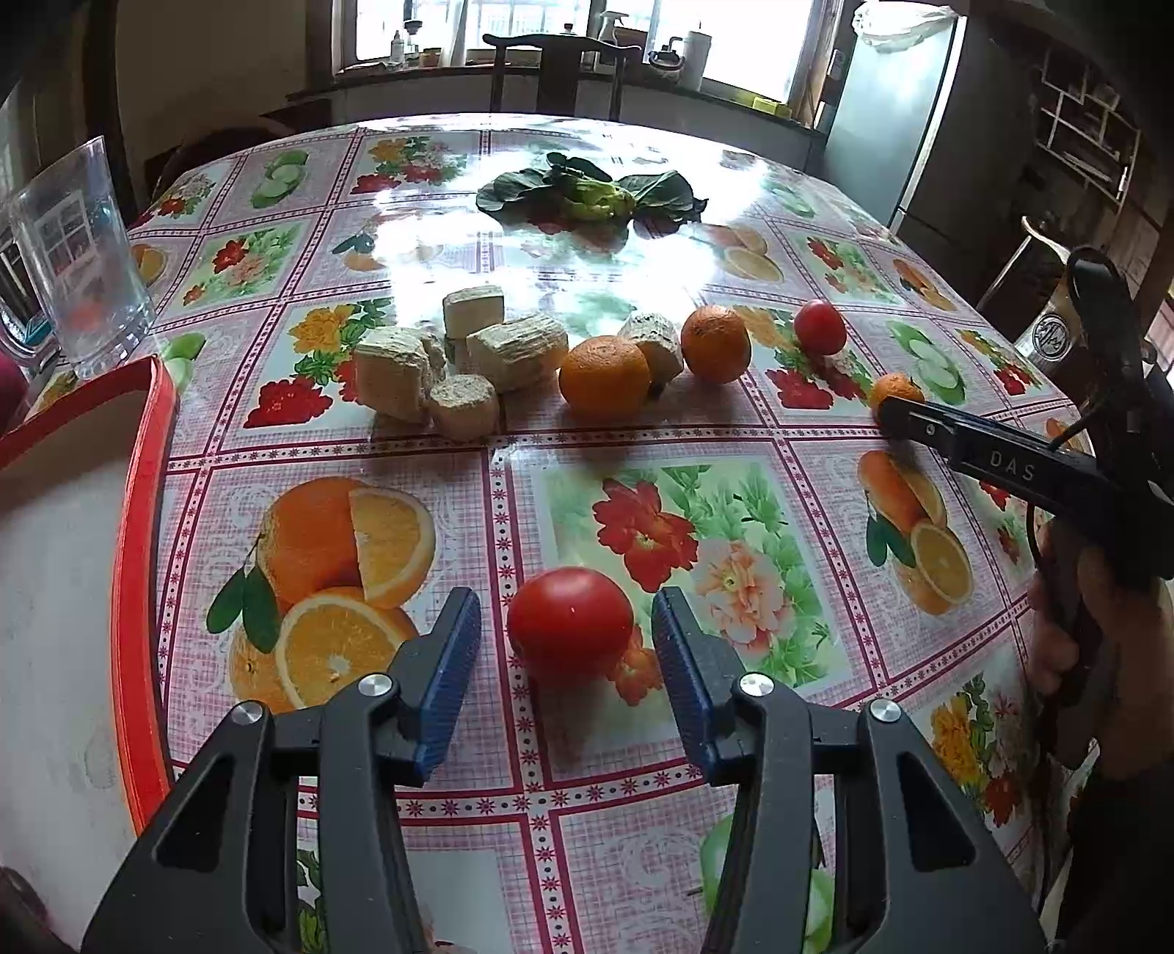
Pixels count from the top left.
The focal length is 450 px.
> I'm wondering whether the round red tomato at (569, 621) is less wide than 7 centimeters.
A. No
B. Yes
B
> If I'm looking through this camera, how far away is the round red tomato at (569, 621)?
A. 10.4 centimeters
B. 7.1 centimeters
A
